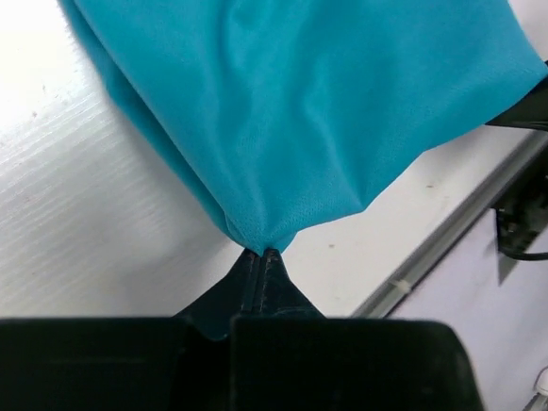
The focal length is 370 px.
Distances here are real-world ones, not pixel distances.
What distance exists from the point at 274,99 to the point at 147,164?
69mm

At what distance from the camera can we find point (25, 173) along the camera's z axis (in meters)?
0.155

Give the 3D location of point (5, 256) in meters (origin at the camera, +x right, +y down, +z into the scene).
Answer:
(-0.116, 0.022, 0.158)

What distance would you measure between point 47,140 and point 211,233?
0.091m

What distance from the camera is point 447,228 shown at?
337 mm

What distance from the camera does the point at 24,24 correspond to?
0.476 feet

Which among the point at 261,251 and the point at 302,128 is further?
the point at 302,128

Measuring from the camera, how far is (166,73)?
15.5 centimetres

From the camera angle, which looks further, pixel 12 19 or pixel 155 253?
pixel 155 253

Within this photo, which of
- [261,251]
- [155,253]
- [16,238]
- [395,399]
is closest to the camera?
[395,399]

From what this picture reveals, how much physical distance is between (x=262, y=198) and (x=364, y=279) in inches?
6.81

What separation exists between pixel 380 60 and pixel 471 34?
44mm

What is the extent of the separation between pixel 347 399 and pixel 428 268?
331 mm

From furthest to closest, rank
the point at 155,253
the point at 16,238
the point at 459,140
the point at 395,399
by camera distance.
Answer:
the point at 459,140 → the point at 155,253 → the point at 16,238 → the point at 395,399

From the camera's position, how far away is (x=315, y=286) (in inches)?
10.36

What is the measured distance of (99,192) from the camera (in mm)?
173

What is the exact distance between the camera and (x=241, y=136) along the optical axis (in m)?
0.159

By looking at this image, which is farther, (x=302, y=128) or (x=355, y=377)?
(x=302, y=128)

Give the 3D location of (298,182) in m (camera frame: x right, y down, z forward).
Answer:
(0.010, -0.010, 0.157)

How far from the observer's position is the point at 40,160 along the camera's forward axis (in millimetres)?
157

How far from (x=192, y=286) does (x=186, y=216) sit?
0.042 meters

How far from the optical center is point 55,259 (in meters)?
0.169

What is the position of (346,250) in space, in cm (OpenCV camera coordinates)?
(5.3, 3.3, 27.2)
